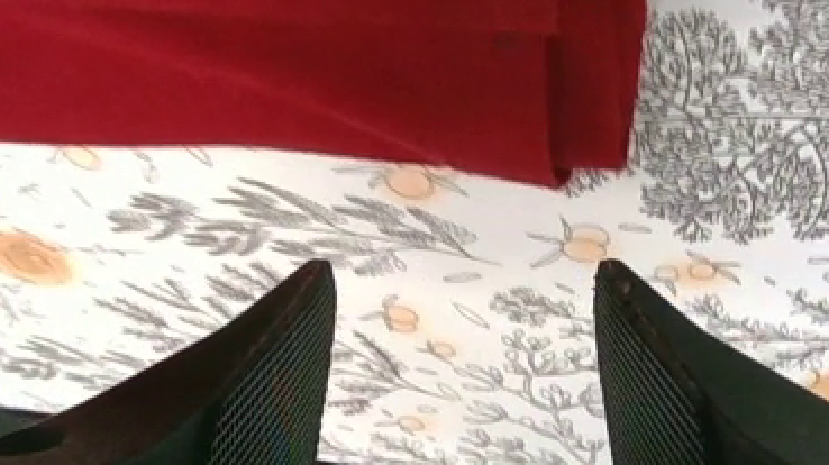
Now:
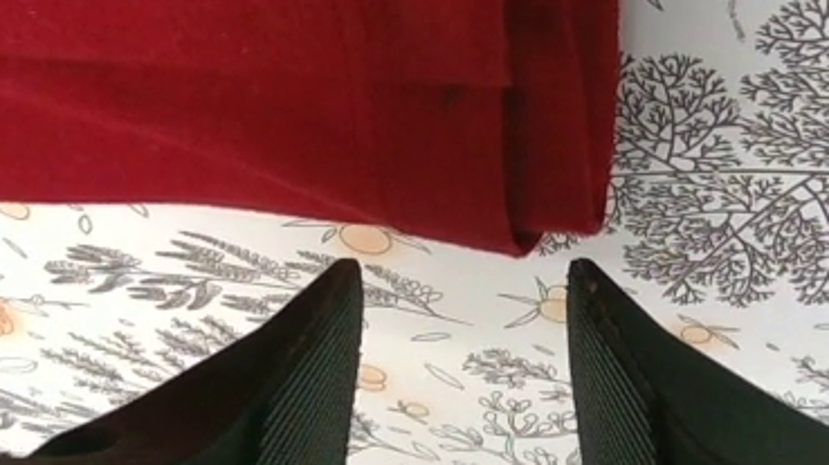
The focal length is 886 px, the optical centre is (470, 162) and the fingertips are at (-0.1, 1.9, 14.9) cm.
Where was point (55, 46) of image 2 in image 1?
[162, 0]
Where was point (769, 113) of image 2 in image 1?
[772, 65]
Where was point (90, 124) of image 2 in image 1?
[172, 73]
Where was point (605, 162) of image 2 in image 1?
[630, 108]
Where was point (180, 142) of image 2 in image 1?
[259, 87]
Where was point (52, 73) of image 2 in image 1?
[153, 24]
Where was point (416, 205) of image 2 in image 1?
[469, 143]
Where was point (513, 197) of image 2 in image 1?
[554, 135]
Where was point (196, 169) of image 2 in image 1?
[270, 112]
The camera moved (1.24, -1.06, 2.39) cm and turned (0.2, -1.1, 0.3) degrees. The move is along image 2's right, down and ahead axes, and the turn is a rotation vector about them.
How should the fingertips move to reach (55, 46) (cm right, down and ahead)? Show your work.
In image 1: (162, 0)
Lens distortion: small
With the camera's turn undone = (162, 0) rotated by (-0.2, 1.1, -0.3) degrees = (180, 6)
Shift in x = 180 - 55 = 125 px
Pixels from centre = 180 - 470 = -290 px
Depth = (focal length * move right - pixels from centre * move ahead) / shift = (886 * 1.24 - (-290) * 2.39) / 125 = (1098.64 - (-693.1)) / 125 = 1791.74 / 125 = 14.3 cm
Right of the camera = (x - centre x) * depth / focal length = (55 - 470) * 14.3 / 886 = -6.7 cm
Down from the camera = (y - centre y) * depth / focal length = (46 - 162) * 14.3 / 886 = -1.9 cm
From the fingertips = (right, down, depth) - fingertips = (-6.7, -1.9, 14.3) - (-0.1, 1.9, 14.9) = (-6.6, -3.8, -0.6) cm
If I closed now, would that point be between the fingertips? no
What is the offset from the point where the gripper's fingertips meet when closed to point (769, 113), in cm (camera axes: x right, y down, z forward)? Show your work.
In image 1: (772, 65)
Lens distortion: small
With the camera's turn undone = (772, 65) rotated by (-0.2, 1.1, -0.3) degrees = (790, 66)
Shift in y = 66 - 113 = -47 px
Pixels from centre = 66 - 162 = -96 px
Depth = (focal length * move down - pixels from centre * move ahead) / shift = (886 * (-1.06) - (-96) * 2.39) / (-47) = (-939.16 - (-229.44)) / (-47) = -709.72 / (-47) = 15.1 cm
Right of the camera = (x - centre x) * depth / focal length = (769 - 470) * 15.1 / 886 = 5.1 cm
Down from the camera = (y - centre y) * depth / focal length = (113 - 162) * 15.1 / 886 = -0.8 cm
From the fingertips = (right, down, depth) - fingertips = (5.1, -0.8, 15.1) - (-0.1, 1.9, 14.9) = (5.2, -2.7, 0.2) cm
If I closed now, would that point be between the fingertips? no
